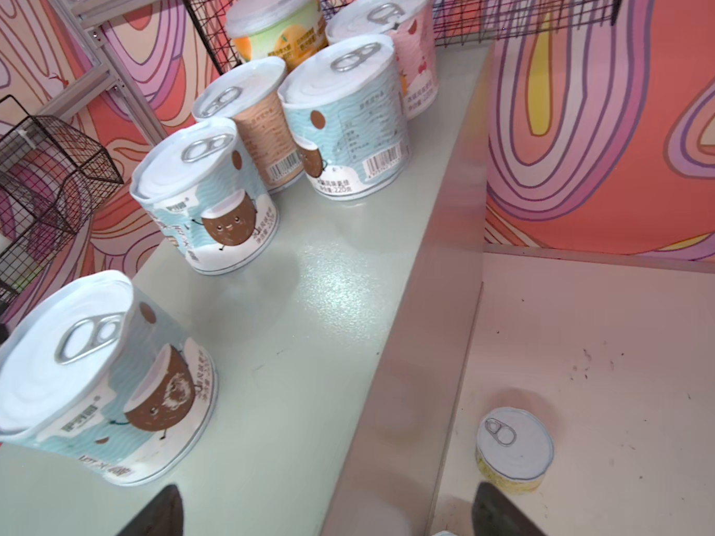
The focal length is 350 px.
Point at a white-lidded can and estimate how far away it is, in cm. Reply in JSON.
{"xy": [97, 388], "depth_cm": 12.9}
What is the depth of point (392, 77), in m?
0.20
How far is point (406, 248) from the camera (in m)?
0.20
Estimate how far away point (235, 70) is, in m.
0.27
